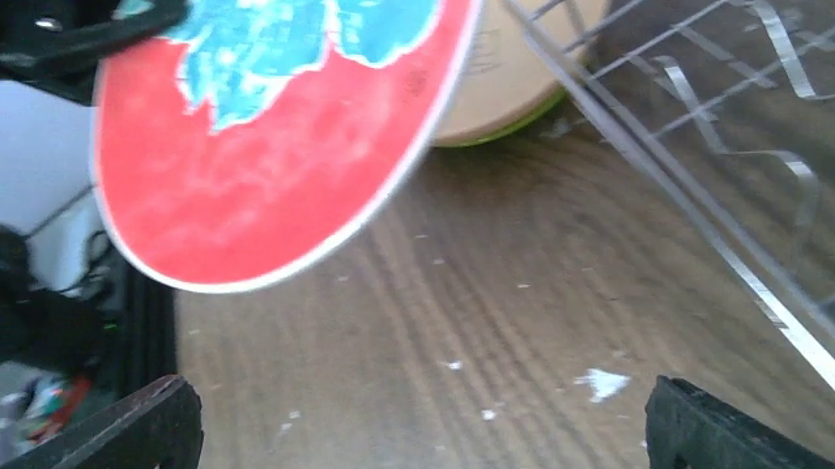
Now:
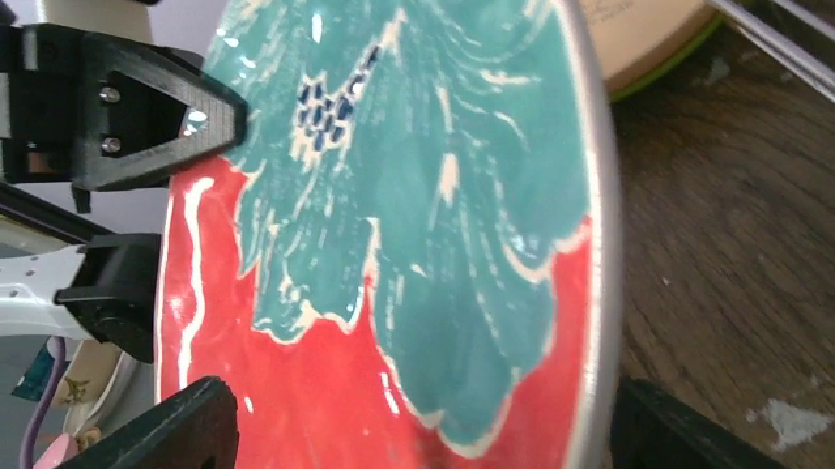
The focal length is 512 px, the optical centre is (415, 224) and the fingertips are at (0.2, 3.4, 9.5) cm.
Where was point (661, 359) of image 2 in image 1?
[519, 345]
